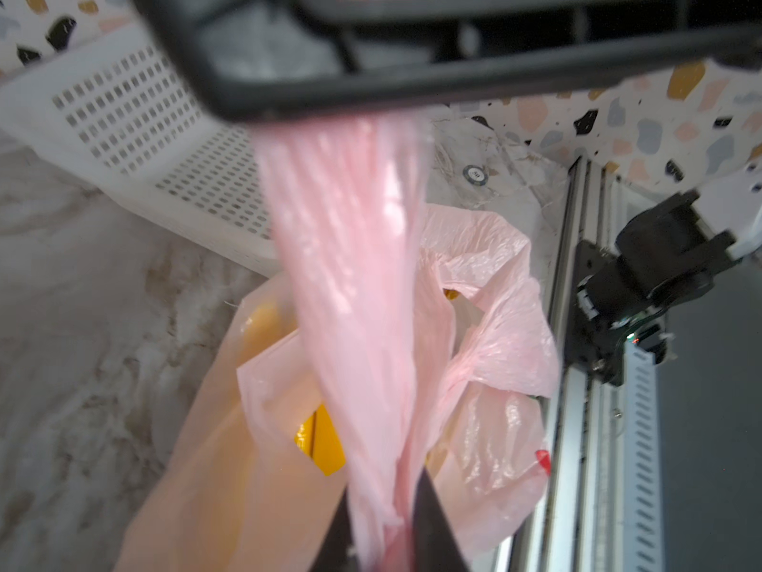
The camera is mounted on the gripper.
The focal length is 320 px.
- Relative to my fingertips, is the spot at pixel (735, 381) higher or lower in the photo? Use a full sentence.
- In the photo, the spot at pixel (735, 381) appears higher than the fingertips.
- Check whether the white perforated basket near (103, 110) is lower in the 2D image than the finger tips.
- No.
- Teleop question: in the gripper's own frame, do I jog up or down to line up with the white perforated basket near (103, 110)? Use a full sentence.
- In the end effector's frame, pointing straight at the white perforated basket near (103, 110) requires the gripper to move up.
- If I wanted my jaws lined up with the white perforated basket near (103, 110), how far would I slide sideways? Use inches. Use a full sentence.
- The TCP must translate sideways to align with the white perforated basket near (103, 110), by 10.6 in to the left.
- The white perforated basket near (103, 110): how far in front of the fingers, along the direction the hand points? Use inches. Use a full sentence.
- Only counting the approach direction, the white perforated basket near (103, 110) is forward of the fingertip plane by 11.0 in.
